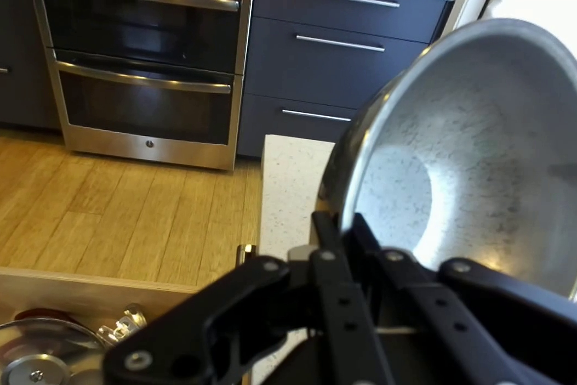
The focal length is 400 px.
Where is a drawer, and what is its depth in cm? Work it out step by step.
Pixel: (313, 64)
Endpoints: (328, 105), (340, 30)
Size in pixels = √((340 − 328)² + (105 − 30)²) = 76 px
Actual size ≈ 29.0 cm
Depth = focal length × actual size / size in pixels = 400 × 29.0 / 76 = 152.6 cm
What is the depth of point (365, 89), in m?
1.581
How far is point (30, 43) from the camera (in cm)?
153.3
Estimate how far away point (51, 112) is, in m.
1.739
